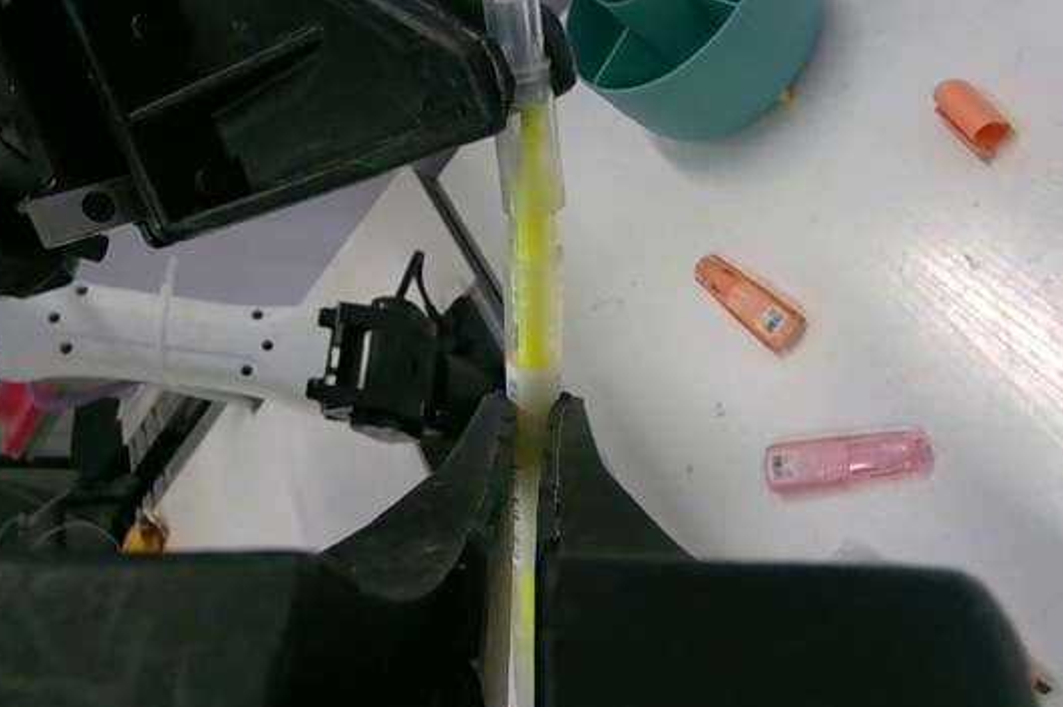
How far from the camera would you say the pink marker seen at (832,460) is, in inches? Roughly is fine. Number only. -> 16
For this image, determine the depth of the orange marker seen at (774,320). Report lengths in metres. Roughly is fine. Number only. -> 0.45
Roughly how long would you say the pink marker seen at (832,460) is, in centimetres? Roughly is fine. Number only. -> 9
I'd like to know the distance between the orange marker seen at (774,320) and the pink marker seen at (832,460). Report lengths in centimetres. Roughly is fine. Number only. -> 9
